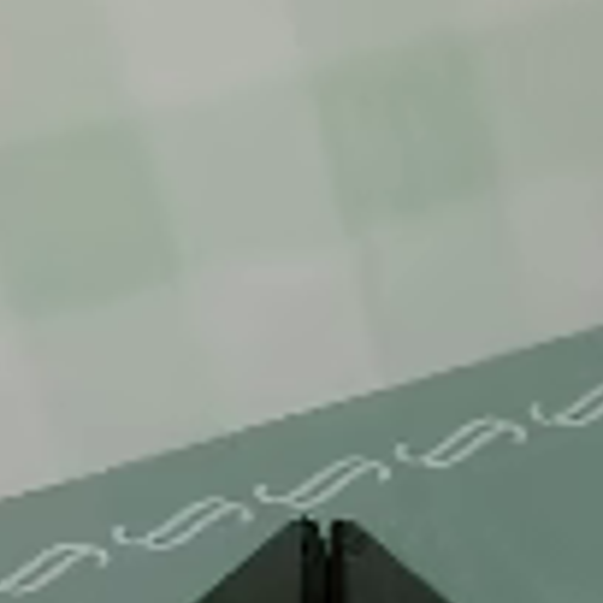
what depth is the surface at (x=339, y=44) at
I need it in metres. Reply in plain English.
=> Roughly 0.326 meters from the viewpoint.
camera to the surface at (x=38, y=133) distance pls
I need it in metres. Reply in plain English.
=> 0.318 meters.
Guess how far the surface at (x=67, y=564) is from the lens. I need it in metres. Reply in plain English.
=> I'd estimate 0.333 meters.
